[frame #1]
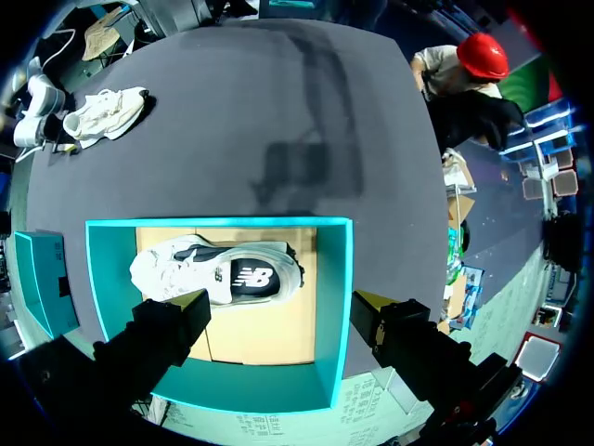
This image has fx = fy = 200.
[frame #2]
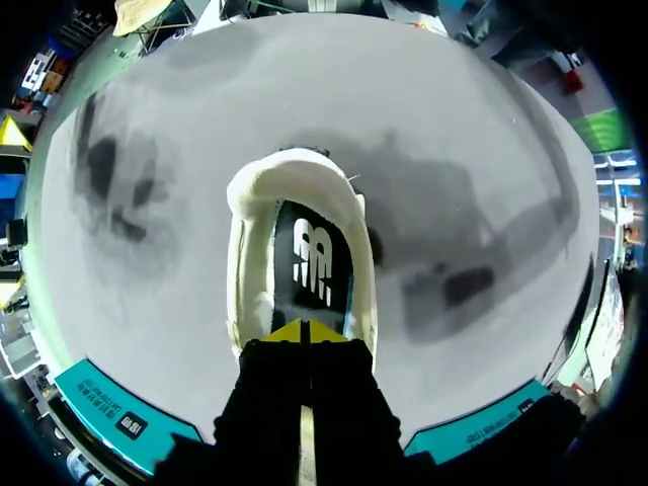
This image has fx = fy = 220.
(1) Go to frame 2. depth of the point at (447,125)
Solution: About 6.7 in.
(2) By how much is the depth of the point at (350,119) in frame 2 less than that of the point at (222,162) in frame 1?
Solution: 6.2 in.
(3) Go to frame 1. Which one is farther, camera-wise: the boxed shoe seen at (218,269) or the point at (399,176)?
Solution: The point at (399,176).
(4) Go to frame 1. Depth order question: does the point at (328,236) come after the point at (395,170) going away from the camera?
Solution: No.
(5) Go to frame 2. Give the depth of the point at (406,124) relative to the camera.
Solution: About 6.7 in.
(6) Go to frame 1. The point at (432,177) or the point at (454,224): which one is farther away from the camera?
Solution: The point at (454,224).
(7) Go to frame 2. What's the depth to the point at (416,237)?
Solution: About 7.2 in.
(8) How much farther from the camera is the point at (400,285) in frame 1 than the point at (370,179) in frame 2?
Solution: 6.9 in.
